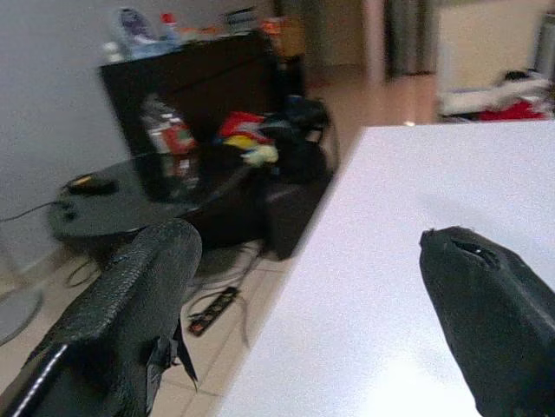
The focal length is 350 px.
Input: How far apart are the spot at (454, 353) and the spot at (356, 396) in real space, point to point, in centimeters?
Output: about 17 cm
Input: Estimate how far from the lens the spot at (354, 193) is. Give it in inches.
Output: about 18 in
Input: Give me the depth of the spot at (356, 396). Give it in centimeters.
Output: about 23 cm
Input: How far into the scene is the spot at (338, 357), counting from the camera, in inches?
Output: about 10 in
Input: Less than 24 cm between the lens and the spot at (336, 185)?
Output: nope
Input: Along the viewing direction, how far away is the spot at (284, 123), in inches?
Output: about 44 in
